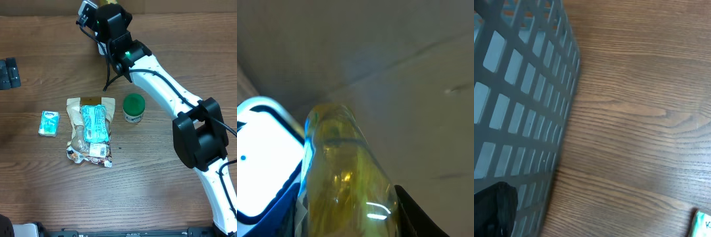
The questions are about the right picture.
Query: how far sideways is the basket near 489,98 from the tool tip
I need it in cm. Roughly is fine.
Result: left: 9 cm
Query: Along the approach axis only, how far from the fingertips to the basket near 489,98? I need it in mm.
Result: 75 mm
